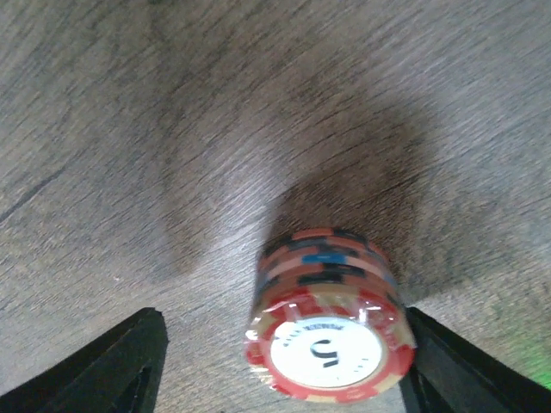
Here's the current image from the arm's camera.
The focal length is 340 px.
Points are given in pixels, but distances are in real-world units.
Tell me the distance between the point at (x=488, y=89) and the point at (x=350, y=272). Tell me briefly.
Looks like 48 mm.
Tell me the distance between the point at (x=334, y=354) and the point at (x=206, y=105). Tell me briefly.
Looks like 63 mm.
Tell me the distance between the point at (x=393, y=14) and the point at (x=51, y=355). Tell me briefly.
Looks like 165 mm.
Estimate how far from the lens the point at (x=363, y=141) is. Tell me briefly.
Depth: 77 mm.
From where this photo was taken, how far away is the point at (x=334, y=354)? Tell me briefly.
Roughly 74 mm.
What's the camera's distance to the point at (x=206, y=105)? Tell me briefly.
Its depth is about 76 mm.
